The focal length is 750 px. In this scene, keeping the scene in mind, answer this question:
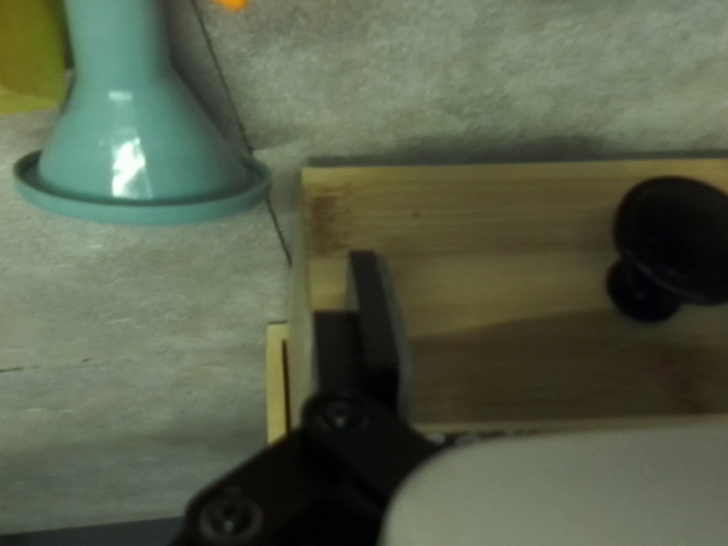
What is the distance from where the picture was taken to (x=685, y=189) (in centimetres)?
17.8

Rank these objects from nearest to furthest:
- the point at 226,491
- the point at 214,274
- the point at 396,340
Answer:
the point at 226,491 < the point at 396,340 < the point at 214,274

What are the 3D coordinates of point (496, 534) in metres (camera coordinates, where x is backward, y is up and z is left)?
(-0.073, -0.025, -0.012)

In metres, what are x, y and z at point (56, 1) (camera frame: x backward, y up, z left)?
(-0.129, 0.049, 0.056)

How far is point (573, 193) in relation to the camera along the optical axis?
7.62 inches

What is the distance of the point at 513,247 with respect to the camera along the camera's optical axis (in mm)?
182

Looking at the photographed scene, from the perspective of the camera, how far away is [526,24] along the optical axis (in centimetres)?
16.5

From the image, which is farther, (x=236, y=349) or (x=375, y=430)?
(x=236, y=349)

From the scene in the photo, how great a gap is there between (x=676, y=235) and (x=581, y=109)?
0.04 meters

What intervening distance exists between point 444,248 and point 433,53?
4.5 centimetres

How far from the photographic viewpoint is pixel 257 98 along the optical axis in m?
0.17

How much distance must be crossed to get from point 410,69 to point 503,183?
1.57 inches

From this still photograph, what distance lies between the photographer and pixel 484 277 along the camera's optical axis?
0.18 m

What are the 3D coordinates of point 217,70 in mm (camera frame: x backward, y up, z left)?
(-163, 45, 33)

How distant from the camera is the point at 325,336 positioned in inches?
5.16

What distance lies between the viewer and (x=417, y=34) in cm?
16.3

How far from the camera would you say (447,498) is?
0.08m

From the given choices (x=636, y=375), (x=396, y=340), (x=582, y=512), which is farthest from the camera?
(x=636, y=375)

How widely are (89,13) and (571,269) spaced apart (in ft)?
0.39

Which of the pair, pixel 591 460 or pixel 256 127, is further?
pixel 256 127

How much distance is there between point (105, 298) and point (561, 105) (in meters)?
0.16

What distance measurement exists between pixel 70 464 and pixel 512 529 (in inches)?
15.79
